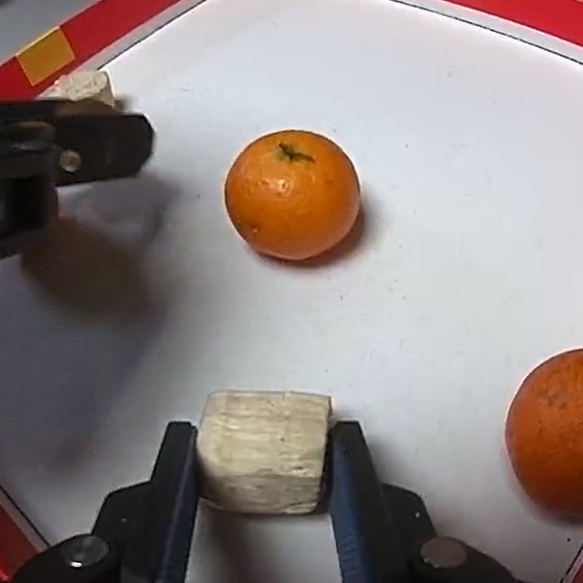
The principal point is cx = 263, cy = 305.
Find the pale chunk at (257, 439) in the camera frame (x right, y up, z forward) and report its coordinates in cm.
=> (0.0, -2.8, 11.2)
